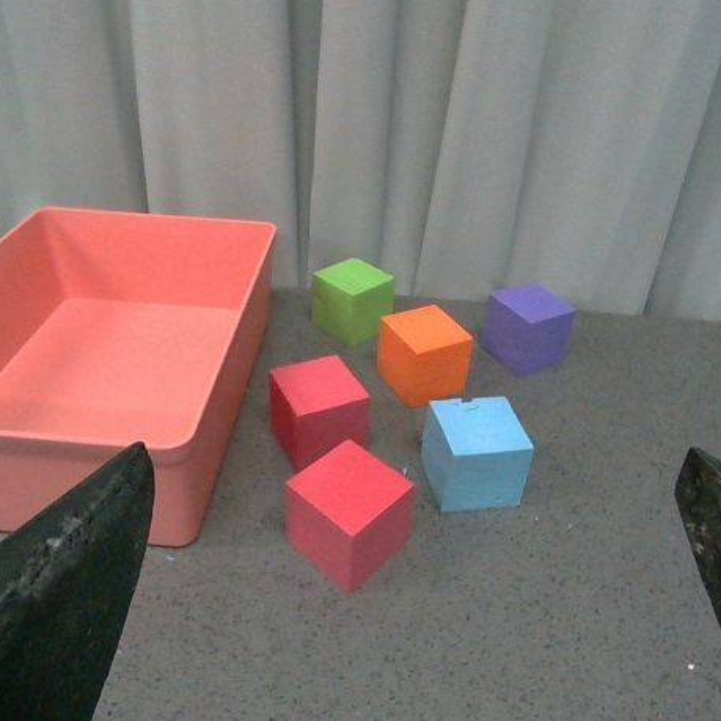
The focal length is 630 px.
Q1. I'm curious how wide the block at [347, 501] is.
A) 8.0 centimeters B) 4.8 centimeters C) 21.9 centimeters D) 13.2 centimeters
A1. A) 8.0 centimeters

